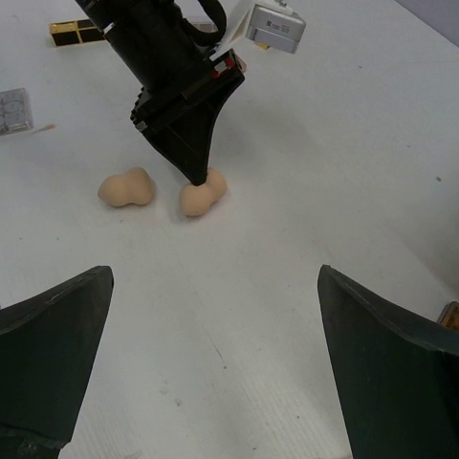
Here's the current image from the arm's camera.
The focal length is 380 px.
Give the lateral move that would center the gripper on the loose sponge @ (x=126, y=187). Answer: left: 10.1 cm
To center the gripper on the held sponge @ (x=203, y=196), go left or right? Answer: left
Along the approach vector, what's the offset from the TCP to the loose sponge @ (x=126, y=187)? Answer: 19.6 cm
please estimate depth for the held sponge @ (x=203, y=196) Answer: 38.8 cm
